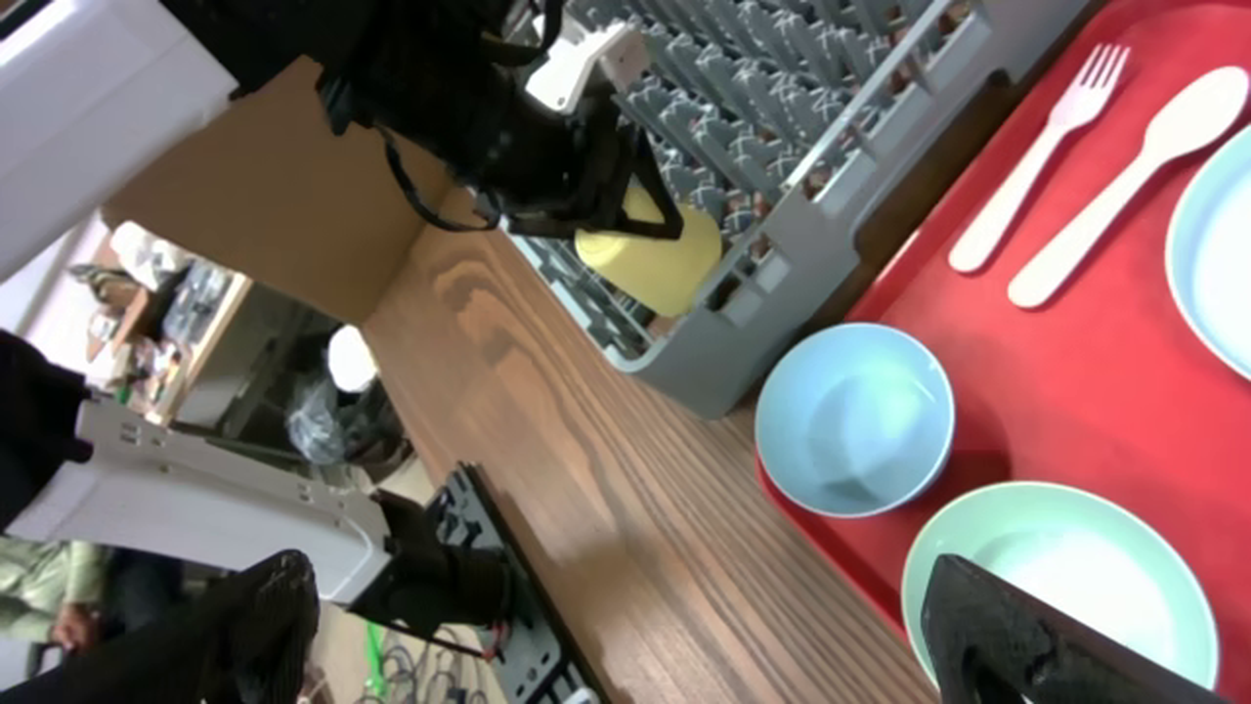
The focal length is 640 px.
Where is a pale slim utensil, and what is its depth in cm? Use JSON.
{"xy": [1079, 106], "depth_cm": 39.0}
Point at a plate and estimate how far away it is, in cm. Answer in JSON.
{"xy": [1048, 536], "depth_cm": 32.5}
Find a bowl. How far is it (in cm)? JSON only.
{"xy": [857, 403], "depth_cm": 41.9}
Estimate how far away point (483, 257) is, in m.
0.791
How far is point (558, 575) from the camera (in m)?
0.540
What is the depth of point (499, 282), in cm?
74.9
